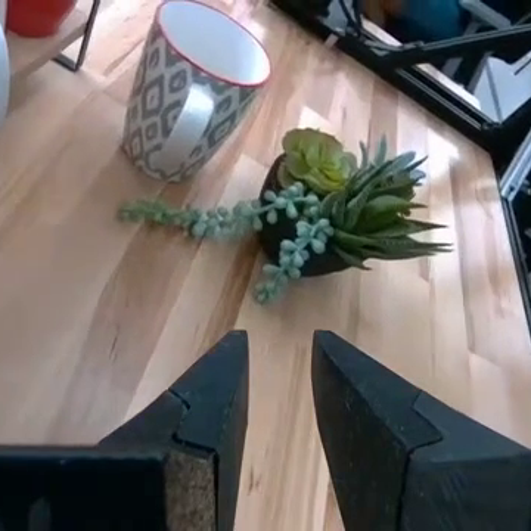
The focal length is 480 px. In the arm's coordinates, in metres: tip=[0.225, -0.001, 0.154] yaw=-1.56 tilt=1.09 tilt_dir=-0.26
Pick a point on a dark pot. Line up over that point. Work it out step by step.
Dark pot: at (322, 264)
Spot straight below the gripper: (105, 507)
Error right in the image ≈ 0.116 m
Error up in the image ≈ 0.164 m
Image right, in the arm's axes = (cos(yaw), sin(yaw)) = (cos(-1.56), sin(-1.56)) = (0.011, -1.000)
Image up, in the arm's axes = (-sin(yaw), cos(yaw)) = (1.000, 0.011)
Move = error right × image right + error up × image up = 0.116 × (0.011, -1.000) + 0.164 × (1.000, 0.011) = (0.165, -0.114) m
Target = tip + move = (0.225, -0.001) + (0.165, -0.114) = (0.390, -0.115) m
Distance to move = √(0.165² + (-0.114)²) = 0.201 m
Lined up before moving (within 0.02 m)? 0.201 ≥ 0.02, so no
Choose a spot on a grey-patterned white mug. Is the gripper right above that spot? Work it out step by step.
Grey-patterned white mug: at (204, 68)
Spot straight below the gripper: (105, 507)
Error right in the image ≈ -0.008 m (as if seen from straight overhead; perspective puts the point's pixel right of the landing spot)
Error up in the image ≈ 0.218 m
Image right, in the arm's axes = (cos(yaw), sin(yaw)) = (cos(-1.56), sin(-1.56)) = (0.011, -1.000)
Image up, in the arm's axes = (-sin(yaw), cos(yaw)) = (1.000, 0.011)
Move = error right × image right + error up × image up = -0.008 × (0.011, -1.000) + 0.218 × (1.000, 0.011) = (0.218, 0.010) m
Target = tip + move = (0.225, -0.001) + (0.218, 0.010) = (0.443, 0.009) m
Distance to move = √(0.218² + 0.010²) = 0.218 m
Lined up (within 0.02 m)? 0.218 ≥ 0.02, so no
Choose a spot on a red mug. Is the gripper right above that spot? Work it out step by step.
Red mug: at (30, 24)
Spot straight below the gripper: (105, 507)
Error right in the image ≈ -0.115 m
Error up in the image ≈ 0.268 m
Image right, in the arm's axes = (cos(yaw), sin(yaw)) = (cos(-1.56), sin(-1.56)) = (0.011, -1.000)
Image up, in the arm's axes = (-sin(yaw), cos(yaw)) = (1.000, 0.011)
Move = error right × image right + error up × image up = -0.115 × (0.011, -1.000) + 0.268 × (1.000, 0.011) = (0.267, 0.118) m
Target = tip + move = (0.225, -0.001) + (0.267, 0.118) = (0.492, 0.117) m
Distance to move = √(0.267² + 0.118²) = 0.292 m
Lined up (within 0.02 m)? 0.292 ≥ 0.02, so no
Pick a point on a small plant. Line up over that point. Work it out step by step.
Small plant: at (348, 213)
Spot straight below the gripper: (105, 507)
Error right in the image ≈ 0.106 m
Error up in the image ≈ 0.169 m
Image right, in the arm's axes = (cos(yaw), sin(yaw)) = (cos(-1.56), sin(-1.56)) = (0.011, -1.000)
Image up, in the arm's axes = (-sin(yaw), cos(yaw)) = (1.000, 0.011)
Move = error right × image right + error up × image up = 0.106 × (0.011, -1.000) + 0.169 × (1.000, 0.011) = (0.170, -0.104) m
Target = tip + move = (0.225, -0.001) + (0.170, -0.104) = (0.395, -0.105) m
Distance to move = √(0.170² + (-0.104)²) = 0.199 m
Lined up before moving (within 0.02 m)? 0.199 ≥ 0.02, so no
